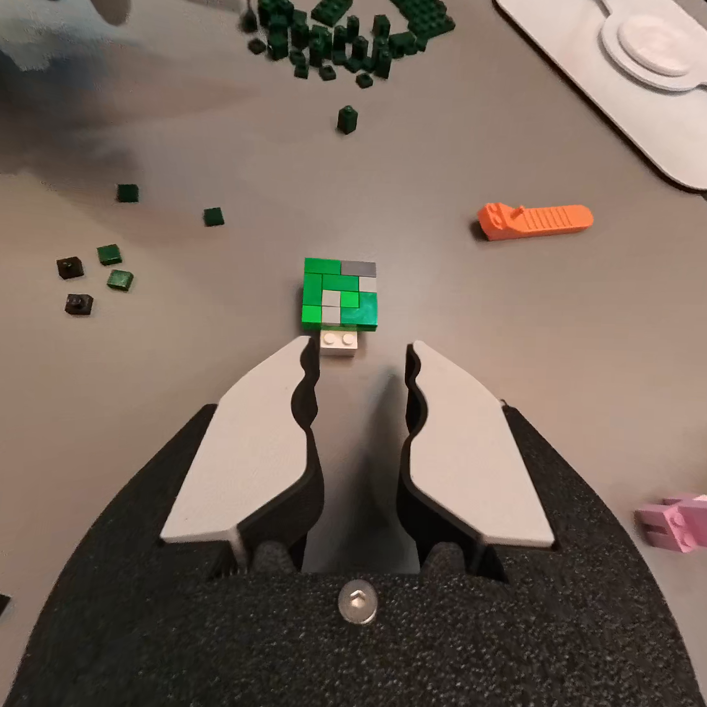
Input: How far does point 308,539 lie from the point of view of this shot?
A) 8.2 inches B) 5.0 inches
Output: B) 5.0 inches
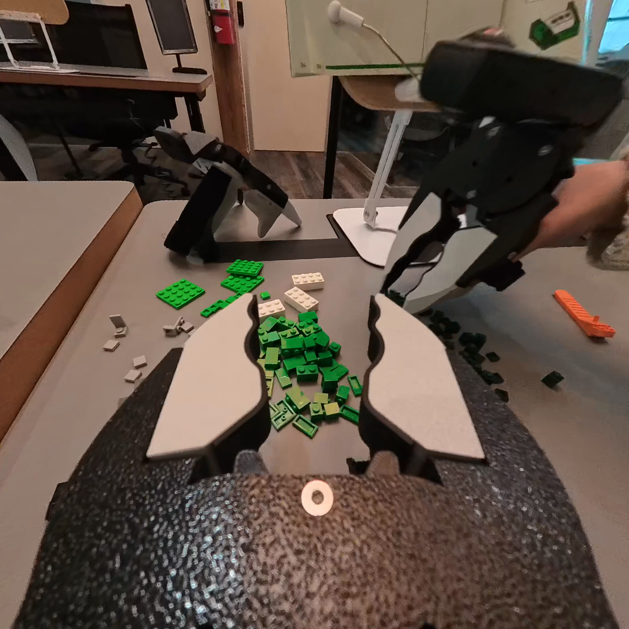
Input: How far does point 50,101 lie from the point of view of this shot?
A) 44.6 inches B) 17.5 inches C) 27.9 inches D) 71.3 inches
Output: A) 44.6 inches
